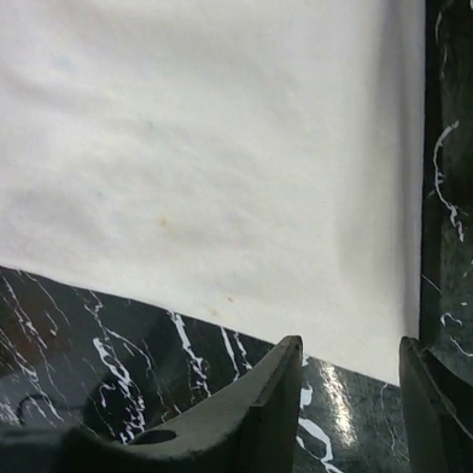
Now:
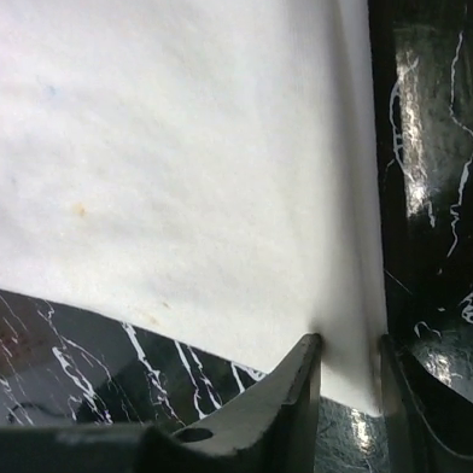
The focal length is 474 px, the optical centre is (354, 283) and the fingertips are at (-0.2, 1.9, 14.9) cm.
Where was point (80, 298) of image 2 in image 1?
[151, 294]
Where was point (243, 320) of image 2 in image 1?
[299, 313]
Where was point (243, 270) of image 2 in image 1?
[304, 273]
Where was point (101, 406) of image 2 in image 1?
[136, 392]
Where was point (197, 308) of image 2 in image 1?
[258, 302]
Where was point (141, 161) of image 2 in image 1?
[225, 184]
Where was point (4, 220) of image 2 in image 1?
[86, 226]
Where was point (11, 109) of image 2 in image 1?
[107, 137]
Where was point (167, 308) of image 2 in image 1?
[230, 302]
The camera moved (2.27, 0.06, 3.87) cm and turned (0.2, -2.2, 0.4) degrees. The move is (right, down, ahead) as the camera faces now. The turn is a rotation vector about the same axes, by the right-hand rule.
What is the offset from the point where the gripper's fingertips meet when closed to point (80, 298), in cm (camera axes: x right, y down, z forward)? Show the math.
In image 1: (151, 294)
Lens distortion: small
Corrected for the turn = (151, 294) rotated by (-0.2, 2.2, -0.4) degrees = (172, 297)
Parallax in x = 172 − 80 = 92 px
Pixels from centre = 172 − 354 = -182 px
Depth = (focal length × move right − pixels from centre × move ahead) ÷ parallax = (474 × 2.27 − (-182) × 3.87) ÷ 92 = (1075.98 − (-704.34)) ÷ 92 = 1780.32 ÷ 92 = 19.4 cm
Right of the camera = (x − centre x) × depth ÷ focal length = (80 − 354) × 19.4 ÷ 474 = -11.2 cm
Down from the camera = (y − centre y) × depth ÷ focal length = (298 − 283) × 19.4 ÷ 474 = 0.6 cm
Offset = (right, down, depth) − fingertips = (-11.2, 0.6, 19.4) − (-0.2, 1.9, 14.9) = (-11.0, -1.3, 4.5) cm
Between the fingers? no
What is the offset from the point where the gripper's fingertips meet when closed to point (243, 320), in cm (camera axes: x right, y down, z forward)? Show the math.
In image 1: (299, 313)
Lens distortion: small
Corrected for the turn = (299, 313) rotated by (-0.2, 2.2, -0.4) degrees = (318, 315)
Parallax in x = 318 − 243 = 75 px
Pixels from centre = 318 − 354 = -36 px
Depth = (focal length × move right − pixels from centre × move ahead) ÷ parallax = (474 × 2.27 − (-36) × 3.87) ÷ 75 = (1075.98 − (-139.32)) ÷ 75 = 1215.3 ÷ 75 = 16.2 cm
Right of the camera = (x − centre x) × depth ÷ focal length = (243 − 354) × 16.2 ÷ 474 = -3.8 cm
Down from the camera = (y − centre y) × depth ÷ focal length = (320 − 283) × 16.2 ÷ 474 = 1.3 cm
Offset = (right, down, depth) − fingertips = (-3.8, 1.3, 16.2) − (-0.2, 1.9, 14.9) = (-3.6, -0.6, 1.3) cm
Between the fingers? maybe
